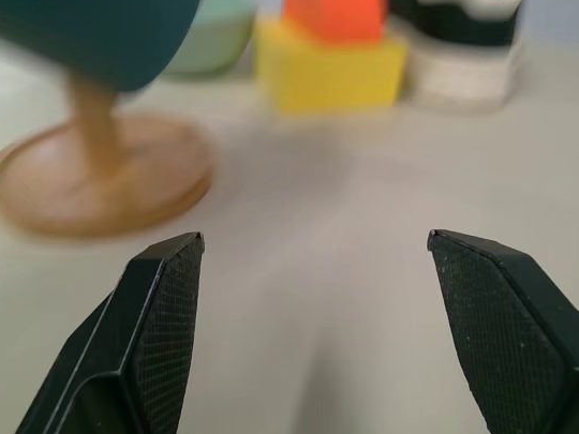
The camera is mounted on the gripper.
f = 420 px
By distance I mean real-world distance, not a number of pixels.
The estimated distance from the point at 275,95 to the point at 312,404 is 25 centimeters.
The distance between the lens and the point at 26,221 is 21 centimeters.
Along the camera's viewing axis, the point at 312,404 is 14 centimeters out.
